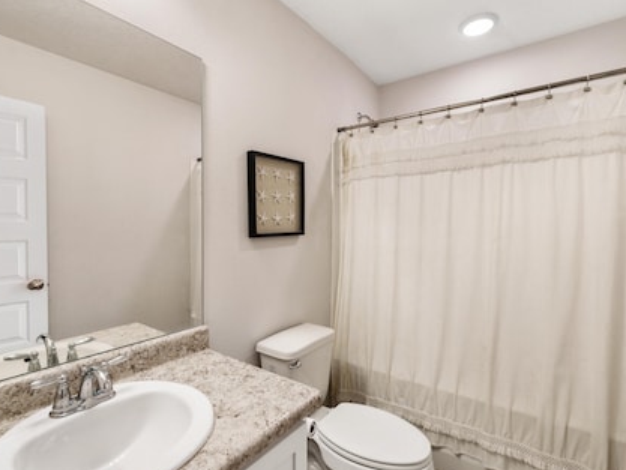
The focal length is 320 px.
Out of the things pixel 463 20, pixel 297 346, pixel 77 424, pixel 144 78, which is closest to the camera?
pixel 77 424

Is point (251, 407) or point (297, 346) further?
point (297, 346)

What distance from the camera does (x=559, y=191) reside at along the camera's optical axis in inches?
57.0

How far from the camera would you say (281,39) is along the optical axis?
5.19ft

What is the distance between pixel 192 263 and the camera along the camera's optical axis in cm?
121

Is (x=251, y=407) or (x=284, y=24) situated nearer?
(x=251, y=407)

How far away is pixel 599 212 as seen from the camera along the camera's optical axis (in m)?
1.37

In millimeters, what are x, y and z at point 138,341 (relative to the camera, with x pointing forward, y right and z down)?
(1014, -581, 350)

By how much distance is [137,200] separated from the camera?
1.04 meters

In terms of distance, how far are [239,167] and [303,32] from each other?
2.96 ft

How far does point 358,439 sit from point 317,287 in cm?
80

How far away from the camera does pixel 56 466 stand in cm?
70

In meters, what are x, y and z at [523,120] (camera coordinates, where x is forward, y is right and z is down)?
(1.51, 0.92, -0.51)

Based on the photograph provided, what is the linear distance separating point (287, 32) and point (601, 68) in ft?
5.51

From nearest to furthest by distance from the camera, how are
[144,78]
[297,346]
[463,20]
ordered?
[144,78]
[297,346]
[463,20]

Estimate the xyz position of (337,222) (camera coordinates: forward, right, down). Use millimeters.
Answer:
(2010, 129, -76)

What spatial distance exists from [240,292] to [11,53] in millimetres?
1071

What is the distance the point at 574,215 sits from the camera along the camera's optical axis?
4.63ft

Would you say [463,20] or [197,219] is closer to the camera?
[197,219]

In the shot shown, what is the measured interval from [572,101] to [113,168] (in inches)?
70.4

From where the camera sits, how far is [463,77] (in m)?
2.18

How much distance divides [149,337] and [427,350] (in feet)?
4.42

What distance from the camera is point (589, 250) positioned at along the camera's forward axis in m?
1.38
